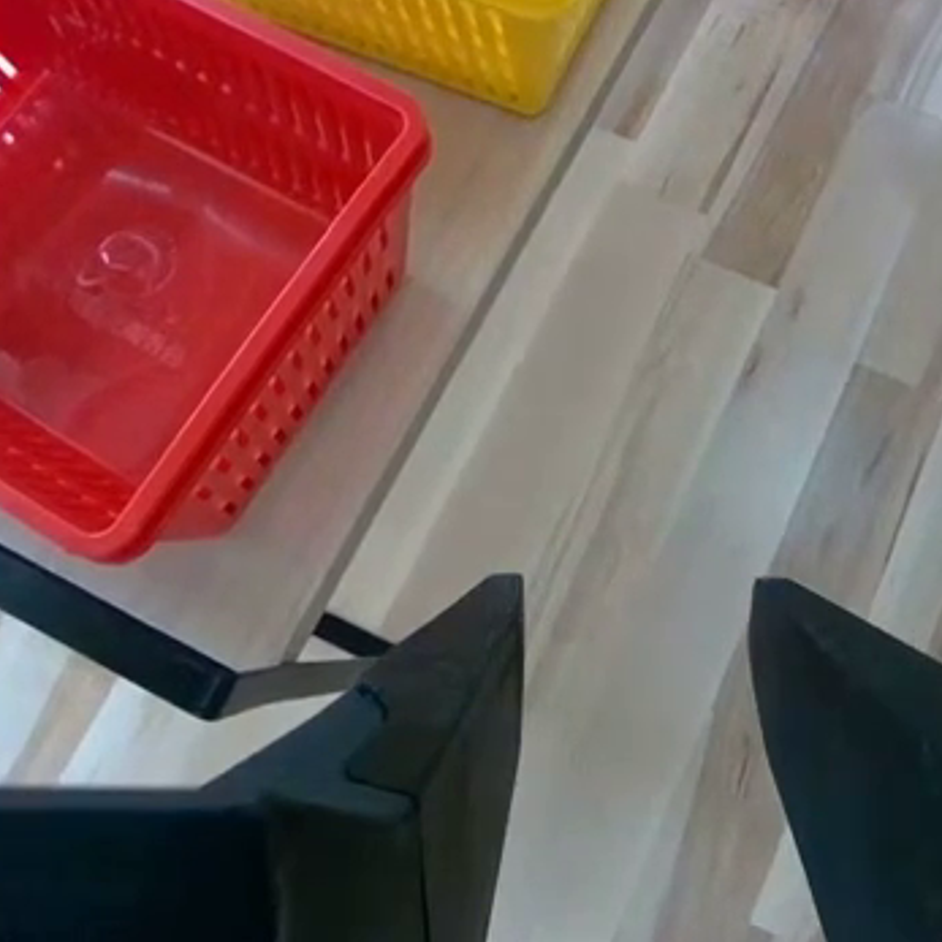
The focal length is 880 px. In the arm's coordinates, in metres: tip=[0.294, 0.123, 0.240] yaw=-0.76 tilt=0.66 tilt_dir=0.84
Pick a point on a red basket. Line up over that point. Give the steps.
Red basket: pixel (58, 185)
Spot straight below the gripper: (620, 712)
Gap right in the image ≈ -0.161 m
Gap up in the image ≈ 0.138 m
Image right, in the arm's axes = (cos(yaw), sin(yaw)) = (cos(-0.76), sin(-0.76)) = (0.725, -0.689)
Image up, in the arm's axes = (-sin(yaw), cos(yaw)) = (0.689, 0.725)
Move = gap right × image right + gap up × image up = -0.161 × (0.725, -0.689) + 0.138 × (0.689, 0.725) = (-0.022, 0.211) m
Goal = tip + move = (0.294, 0.123) + (-0.022, 0.211) = (0.272, 0.334) m
Distance to move = √((-0.022)² + 0.211²) = 0.212 m
Lined up already (within 0.02 m)? 0.212 ≥ 0.02, so no
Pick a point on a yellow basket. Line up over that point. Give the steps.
Yellow basket: pixel (479, 28)
Spot straight below the gripper: (620, 712)
Gap right in the image ≈ -0.036 m
Gap up in the image ≈ 0.164 m
Image right, in the arm's axes = (cos(yaw), sin(yaw)) = (cos(-0.76), sin(-0.76)) = (0.725, -0.689)
Image up, in the arm's axes = (-sin(yaw), cos(yaw)) = (0.689, 0.725)
Move = gap right × image right + gap up × image up = -0.036 × (0.725, -0.689) + 0.164 × (0.689, 0.725) = (0.087, 0.144) m
Goal = tip + move = (0.294, 0.123) + (0.087, 0.144) = (0.381, 0.267) m
Distance to move = √(0.087² + 0.144²) = 0.168 m
Lined up already (within 0.02 m)? 0.168 ≥ 0.02, so no
